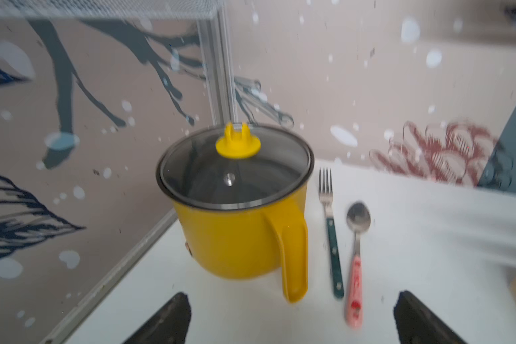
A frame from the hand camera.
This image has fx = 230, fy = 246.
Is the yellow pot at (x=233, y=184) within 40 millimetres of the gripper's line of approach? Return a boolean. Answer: false
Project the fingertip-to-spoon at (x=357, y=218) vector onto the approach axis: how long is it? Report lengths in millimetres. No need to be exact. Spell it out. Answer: two hundred fourteen millimetres
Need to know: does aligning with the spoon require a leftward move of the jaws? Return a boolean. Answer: false
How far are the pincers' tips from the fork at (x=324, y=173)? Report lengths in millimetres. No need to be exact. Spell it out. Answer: three hundred sixty-eight millimetres
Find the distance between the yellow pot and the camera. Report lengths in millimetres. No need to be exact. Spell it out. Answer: two hundred ten millimetres
